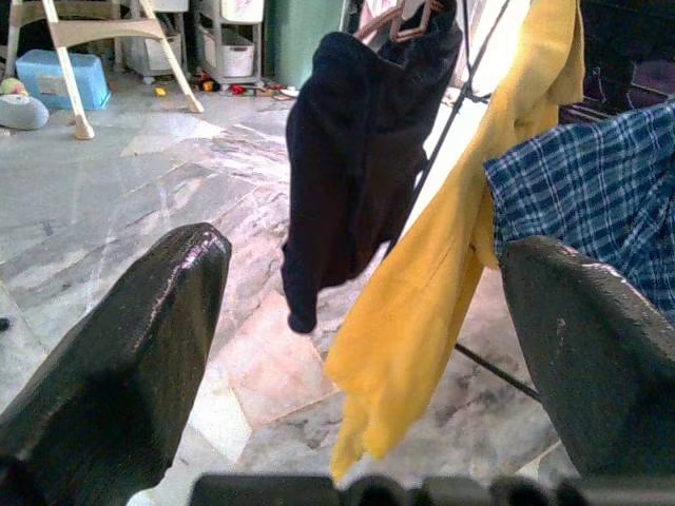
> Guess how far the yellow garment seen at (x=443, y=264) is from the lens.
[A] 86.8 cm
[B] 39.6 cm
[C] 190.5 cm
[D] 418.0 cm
[B] 39.6 cm
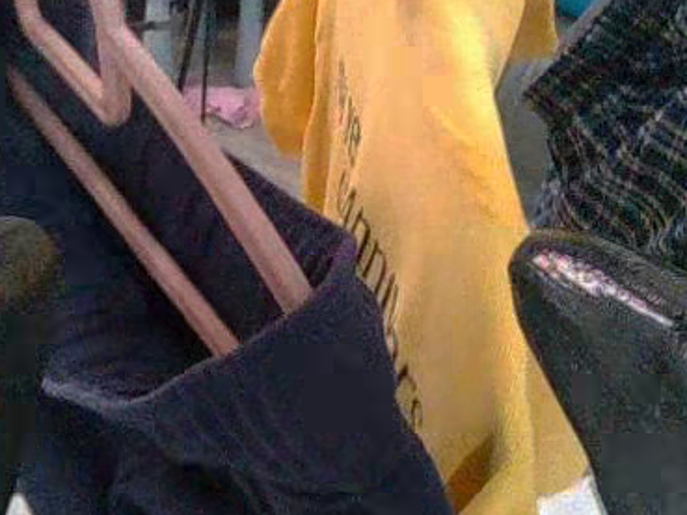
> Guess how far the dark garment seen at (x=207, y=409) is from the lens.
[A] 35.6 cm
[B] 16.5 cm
[B] 16.5 cm
